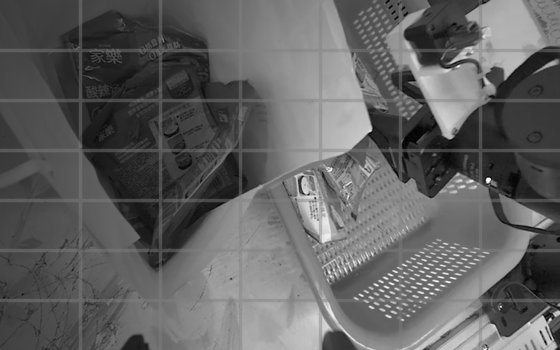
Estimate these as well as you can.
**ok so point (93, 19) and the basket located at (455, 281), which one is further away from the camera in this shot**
The basket located at (455, 281).

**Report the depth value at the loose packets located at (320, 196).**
32.9 centimeters.

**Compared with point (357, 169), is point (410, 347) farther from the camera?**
Nope.

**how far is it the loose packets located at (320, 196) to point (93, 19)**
25.2 centimeters.

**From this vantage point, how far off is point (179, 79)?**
32.9 centimeters.

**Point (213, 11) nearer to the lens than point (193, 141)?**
Yep.

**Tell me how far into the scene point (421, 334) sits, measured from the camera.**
35.3 centimeters.

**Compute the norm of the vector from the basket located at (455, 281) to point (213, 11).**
33.4 centimeters.

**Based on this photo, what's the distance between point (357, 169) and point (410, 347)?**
15.8 centimeters.

